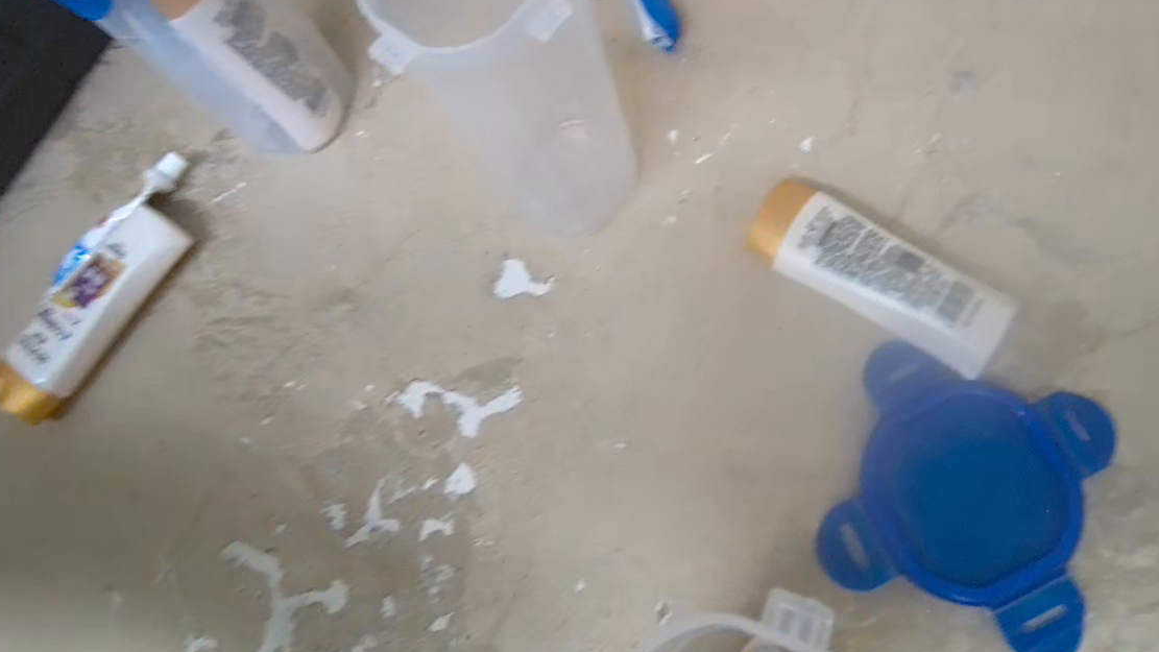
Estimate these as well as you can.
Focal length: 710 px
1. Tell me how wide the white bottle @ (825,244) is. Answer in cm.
3.5 cm
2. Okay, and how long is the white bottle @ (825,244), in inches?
4.6 in
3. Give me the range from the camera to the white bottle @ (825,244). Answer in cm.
31.7 cm
